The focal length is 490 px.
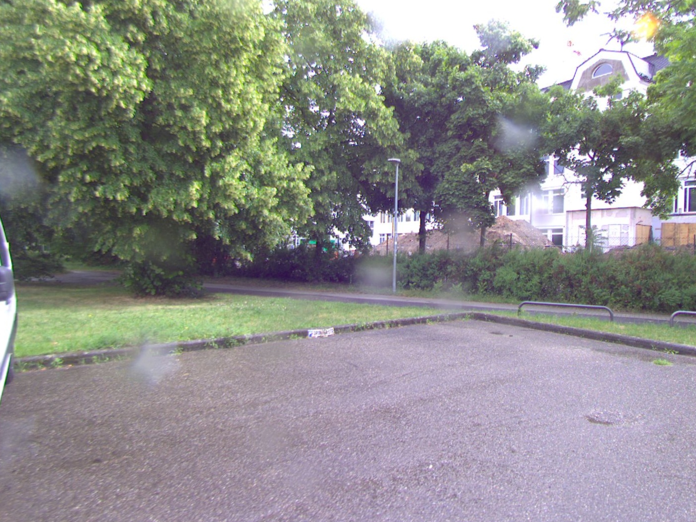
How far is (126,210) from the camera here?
39.8 ft

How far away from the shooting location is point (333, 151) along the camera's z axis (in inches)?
759

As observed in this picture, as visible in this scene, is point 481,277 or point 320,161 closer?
point 481,277

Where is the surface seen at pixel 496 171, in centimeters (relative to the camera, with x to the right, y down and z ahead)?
(508, -292, 1639)

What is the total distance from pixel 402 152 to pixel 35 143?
11500mm

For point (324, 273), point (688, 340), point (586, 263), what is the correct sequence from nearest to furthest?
point (688, 340)
point (586, 263)
point (324, 273)

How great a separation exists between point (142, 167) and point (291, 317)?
7077 mm

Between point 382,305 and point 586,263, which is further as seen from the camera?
point 586,263

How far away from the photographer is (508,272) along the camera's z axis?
15634 millimetres

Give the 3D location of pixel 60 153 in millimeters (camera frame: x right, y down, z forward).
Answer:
(-6316, -2293, 11491)

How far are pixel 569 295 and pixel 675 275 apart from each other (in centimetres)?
283

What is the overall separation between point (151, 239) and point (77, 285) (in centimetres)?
823

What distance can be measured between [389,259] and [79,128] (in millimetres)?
11206

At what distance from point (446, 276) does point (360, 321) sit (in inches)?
360

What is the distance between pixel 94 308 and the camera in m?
11.6

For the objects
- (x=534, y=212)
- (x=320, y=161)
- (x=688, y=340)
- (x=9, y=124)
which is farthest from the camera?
(x=534, y=212)

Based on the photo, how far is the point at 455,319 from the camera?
10.4 meters

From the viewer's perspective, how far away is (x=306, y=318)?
9.83m

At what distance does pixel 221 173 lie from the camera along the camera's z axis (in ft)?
39.9

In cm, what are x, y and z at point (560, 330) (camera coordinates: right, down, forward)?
(399, 127, 895)

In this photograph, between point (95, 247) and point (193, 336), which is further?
point (95, 247)

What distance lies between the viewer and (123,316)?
10171mm

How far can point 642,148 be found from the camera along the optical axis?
14.0 meters
